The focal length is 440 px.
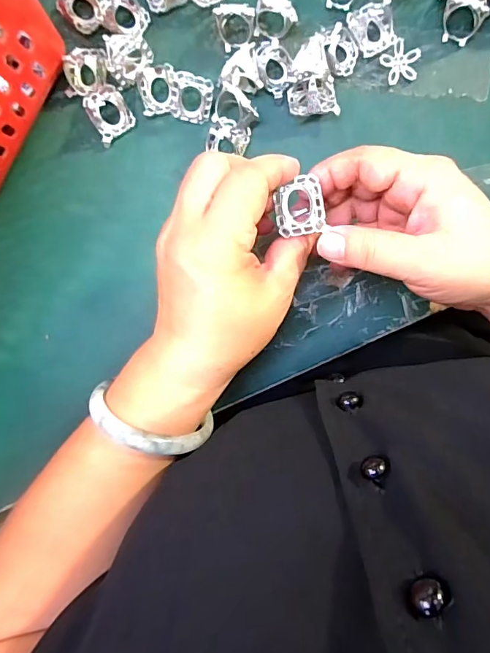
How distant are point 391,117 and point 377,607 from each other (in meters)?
0.27

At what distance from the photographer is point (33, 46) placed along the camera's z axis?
0.27 m

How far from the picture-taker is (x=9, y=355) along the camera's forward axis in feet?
1.08

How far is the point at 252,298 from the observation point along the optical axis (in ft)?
0.70

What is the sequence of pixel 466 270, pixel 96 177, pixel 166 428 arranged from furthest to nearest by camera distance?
pixel 96 177, pixel 166 428, pixel 466 270

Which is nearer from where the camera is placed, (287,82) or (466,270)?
(466,270)

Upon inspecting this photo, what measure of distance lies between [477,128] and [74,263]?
0.946 ft

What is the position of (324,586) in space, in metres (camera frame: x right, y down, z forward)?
(0.027, 0.086, 0.147)

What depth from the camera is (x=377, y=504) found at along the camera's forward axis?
0.522 ft

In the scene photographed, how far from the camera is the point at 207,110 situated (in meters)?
0.29

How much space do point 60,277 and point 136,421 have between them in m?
0.14

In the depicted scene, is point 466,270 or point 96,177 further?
point 96,177

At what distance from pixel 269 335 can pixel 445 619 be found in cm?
14.2

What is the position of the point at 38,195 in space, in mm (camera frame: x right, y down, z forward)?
(-141, -91, 321)

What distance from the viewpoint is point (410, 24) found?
10.76 inches

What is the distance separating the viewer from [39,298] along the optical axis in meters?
0.33

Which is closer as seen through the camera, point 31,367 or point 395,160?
point 395,160

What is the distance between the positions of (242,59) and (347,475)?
24.9 cm

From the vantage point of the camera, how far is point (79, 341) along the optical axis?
1.072 feet

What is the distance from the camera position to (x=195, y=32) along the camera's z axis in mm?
297

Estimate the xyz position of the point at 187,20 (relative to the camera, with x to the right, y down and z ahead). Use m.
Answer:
(-0.037, -0.206, 0.297)

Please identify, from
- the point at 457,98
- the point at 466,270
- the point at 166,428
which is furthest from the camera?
the point at 457,98

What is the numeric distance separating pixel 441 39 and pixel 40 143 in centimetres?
27.8
